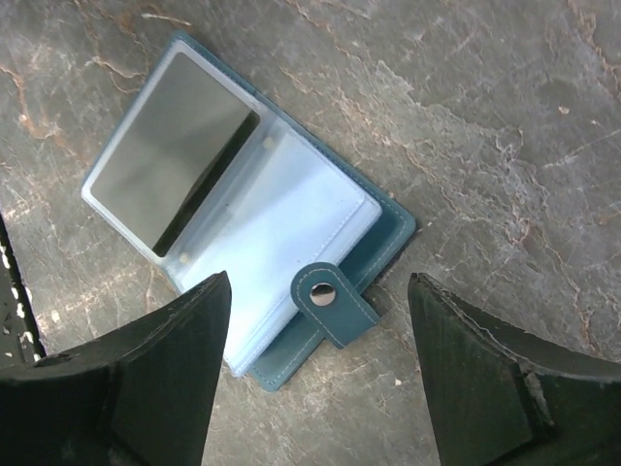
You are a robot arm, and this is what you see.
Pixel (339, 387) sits 0.189 m from the camera.
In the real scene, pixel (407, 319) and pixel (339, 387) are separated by 0.045 m, point to point.
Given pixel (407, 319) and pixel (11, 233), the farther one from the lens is pixel (11, 233).
